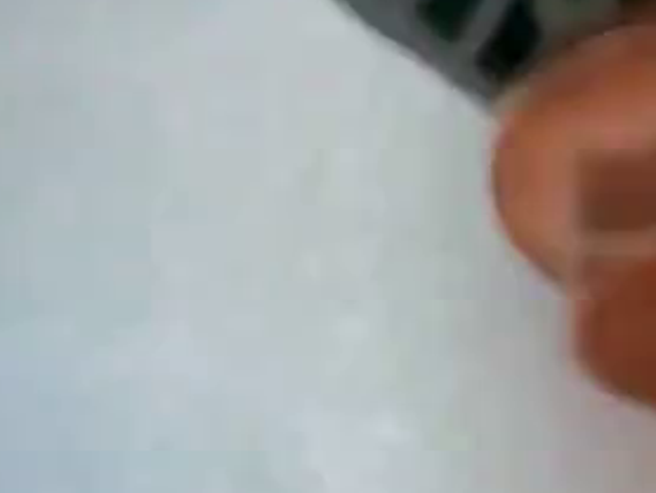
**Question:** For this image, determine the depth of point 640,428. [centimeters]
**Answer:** I'd say 13.4cm.

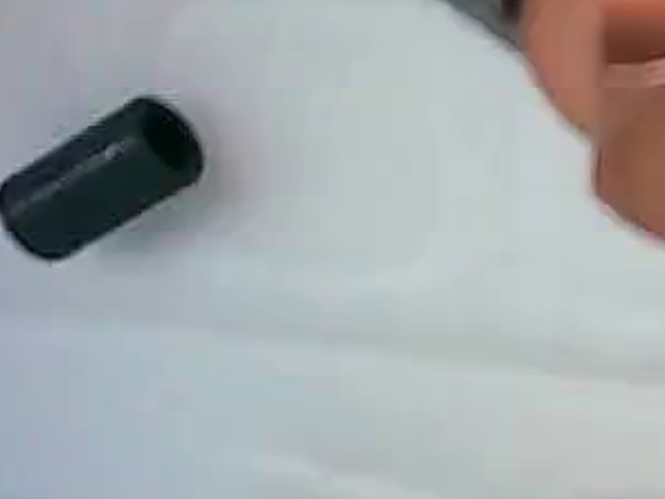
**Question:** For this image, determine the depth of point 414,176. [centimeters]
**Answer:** I'd say 30.1cm.

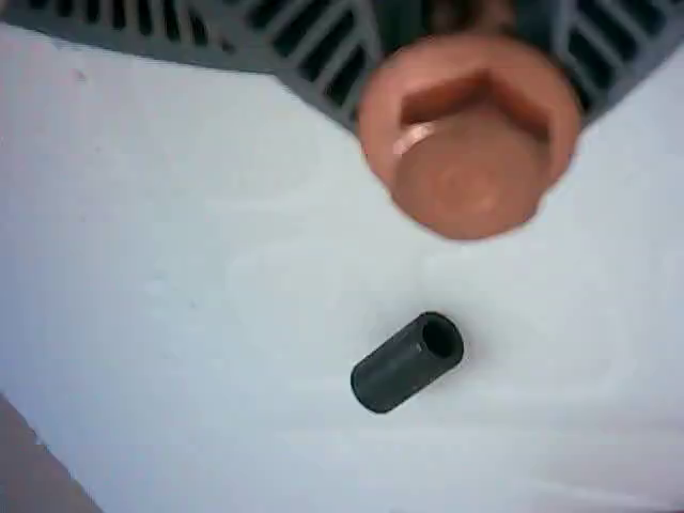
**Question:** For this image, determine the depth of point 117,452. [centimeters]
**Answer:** I'd say 19.9cm.

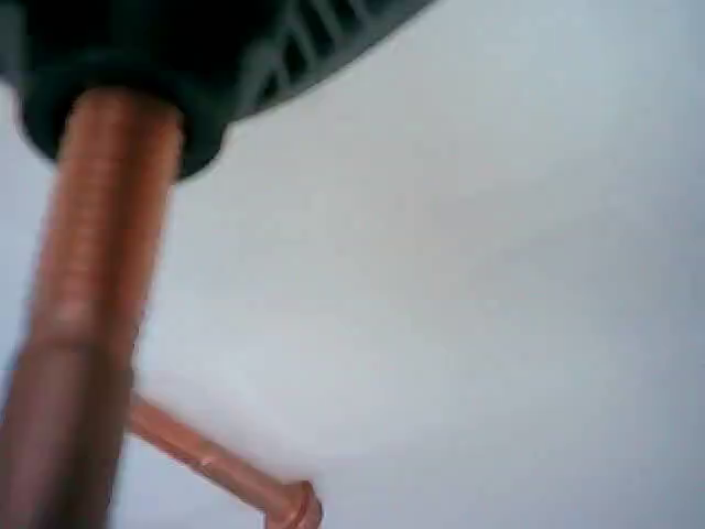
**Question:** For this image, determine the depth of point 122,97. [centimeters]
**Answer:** I'd say 6.0cm.

